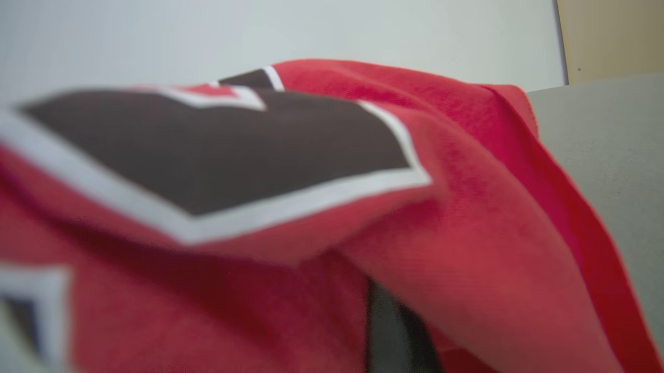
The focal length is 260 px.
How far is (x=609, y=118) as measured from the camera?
34.2 centimetres
